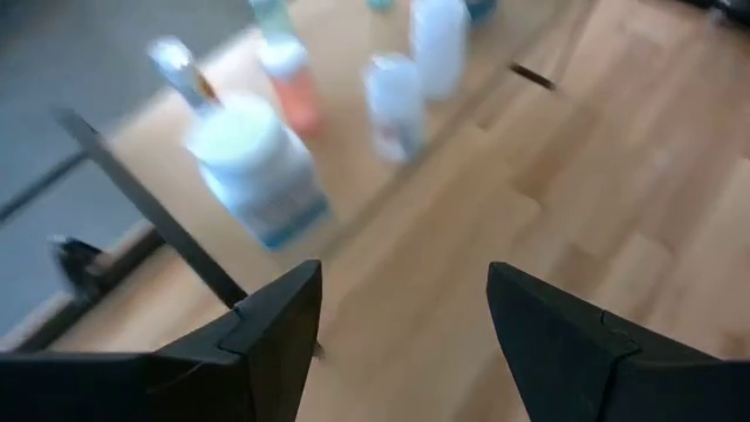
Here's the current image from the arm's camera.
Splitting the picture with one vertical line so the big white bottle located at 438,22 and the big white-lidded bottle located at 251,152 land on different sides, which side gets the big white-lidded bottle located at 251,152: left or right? left
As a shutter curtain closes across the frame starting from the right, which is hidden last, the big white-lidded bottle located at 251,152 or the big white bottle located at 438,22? the big white-lidded bottle
